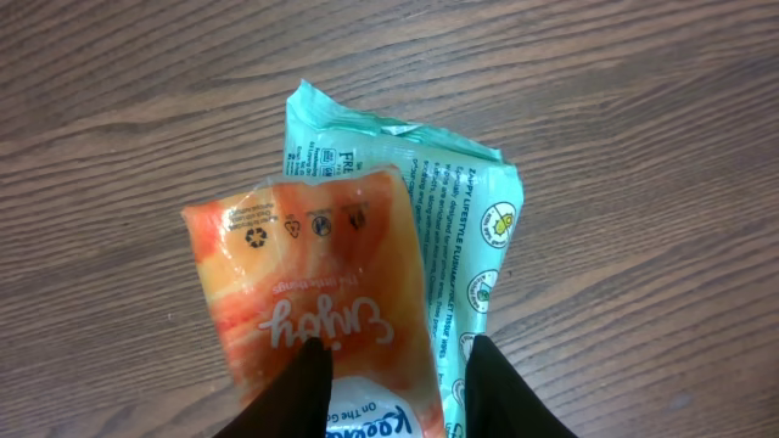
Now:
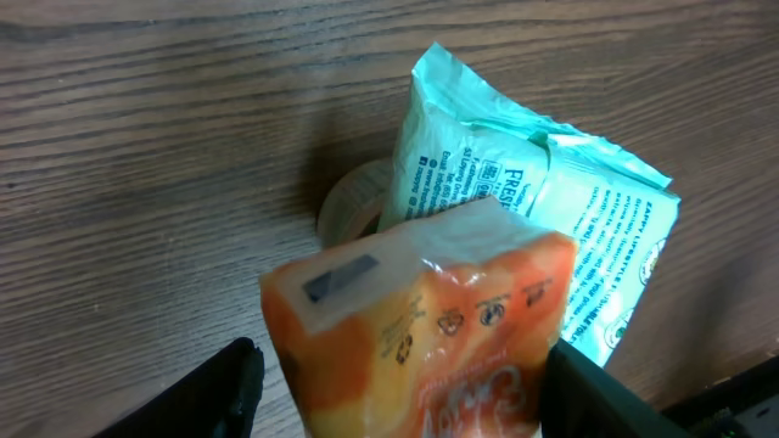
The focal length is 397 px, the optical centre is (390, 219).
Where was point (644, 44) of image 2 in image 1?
[640, 66]
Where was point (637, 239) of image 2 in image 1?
[467, 201]
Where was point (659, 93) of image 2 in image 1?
[674, 110]
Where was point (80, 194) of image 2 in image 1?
[163, 229]
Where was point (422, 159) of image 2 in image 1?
[289, 155]
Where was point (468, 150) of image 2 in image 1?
[312, 143]
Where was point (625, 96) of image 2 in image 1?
[630, 118]
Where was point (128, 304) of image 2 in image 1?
[189, 315]
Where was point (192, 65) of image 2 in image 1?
[232, 135]
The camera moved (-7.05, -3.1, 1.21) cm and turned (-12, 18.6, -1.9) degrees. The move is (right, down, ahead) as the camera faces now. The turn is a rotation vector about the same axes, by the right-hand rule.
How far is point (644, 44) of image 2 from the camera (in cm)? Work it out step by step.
In image 1: (640, 66)
Lens distortion: small
With the camera's turn undone = (640, 66) rotated by (12, -18.6, 1.9) degrees = (507, -3)
Shift in x = 507 − 644 = -137 px
Pixels from centre = 507 − 390 = 117 px
Depth = (focal length × move right − pixels from centre × move ahead) ÷ shift = (397 × (-7.05) − 117 × 1.21) ÷ (-137) = (-2798.85 − 141.57) ÷ (-137) = -2940.42 ÷ (-137) = 21.5 cm
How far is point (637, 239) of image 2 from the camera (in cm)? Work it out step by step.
In image 1: (467, 201)
Lens distortion: small
With the camera's turn undone = (467, 201) rotated by (12, -18.6, 1.9) degrees = (339, 116)
Shift in x = 339 − 637 = -298 px
Pixels from centre = 339 − 390 = -51 px
Depth = (focal length × move right − pixels from centre × move ahead) ÷ shift = (397 × (-7.05) − (-51) × 1.21) ÷ (-298) = (-2798.85 − (-61.71)) ÷ (-298) = -2737.14 ÷ (-298) = 9.2 cm
